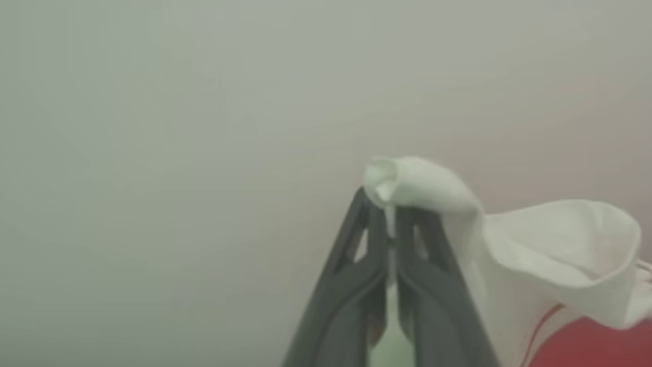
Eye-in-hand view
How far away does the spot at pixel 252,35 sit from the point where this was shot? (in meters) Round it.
Approximately 0.25 meters.
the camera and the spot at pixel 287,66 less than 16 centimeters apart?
No
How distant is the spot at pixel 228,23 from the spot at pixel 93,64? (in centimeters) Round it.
Just about 7 centimeters.
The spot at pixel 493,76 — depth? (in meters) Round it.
About 0.24 meters from the camera.
